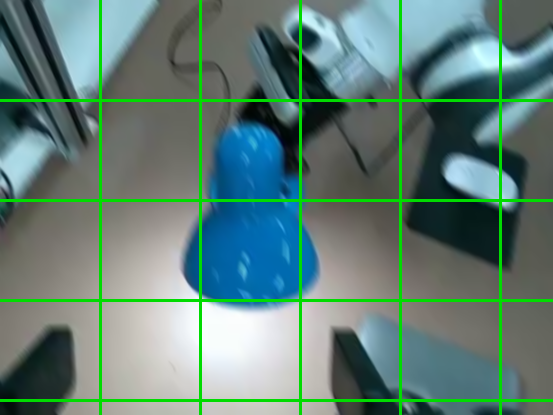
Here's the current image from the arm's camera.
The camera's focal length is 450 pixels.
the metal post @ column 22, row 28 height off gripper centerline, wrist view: Up by 6.9 in.
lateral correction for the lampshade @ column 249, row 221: Right.
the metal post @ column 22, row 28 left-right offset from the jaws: Left by 7.8 in.
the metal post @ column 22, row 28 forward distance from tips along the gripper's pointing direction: 11.6 in.
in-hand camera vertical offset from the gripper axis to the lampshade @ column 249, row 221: Up by 0.3 in.
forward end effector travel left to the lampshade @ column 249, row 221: 6.8 in.
